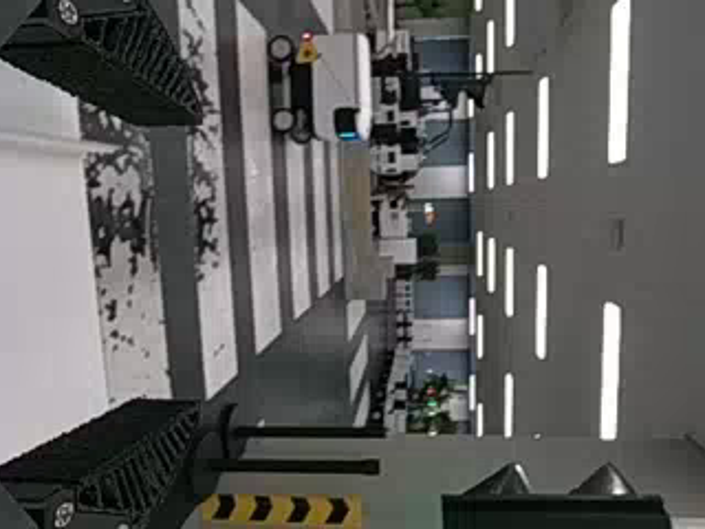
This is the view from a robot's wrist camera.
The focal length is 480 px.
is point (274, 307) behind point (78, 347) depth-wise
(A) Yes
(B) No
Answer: (A) Yes
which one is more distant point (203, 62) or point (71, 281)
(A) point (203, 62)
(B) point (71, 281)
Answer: (A) point (203, 62)
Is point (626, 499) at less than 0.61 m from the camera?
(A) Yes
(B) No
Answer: (B) No
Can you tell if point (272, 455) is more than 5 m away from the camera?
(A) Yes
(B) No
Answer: (B) No
